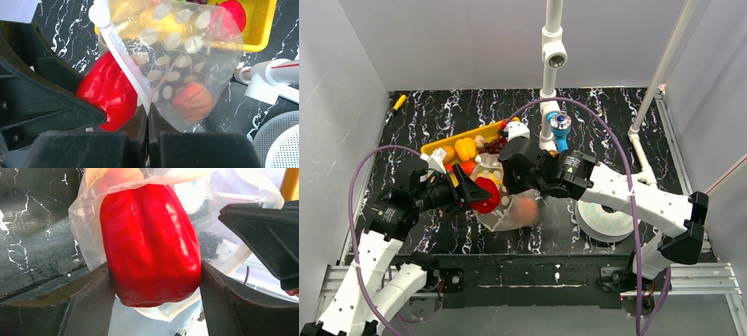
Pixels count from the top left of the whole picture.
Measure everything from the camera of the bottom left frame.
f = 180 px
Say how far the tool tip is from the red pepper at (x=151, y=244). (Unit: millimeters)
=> 40 mm
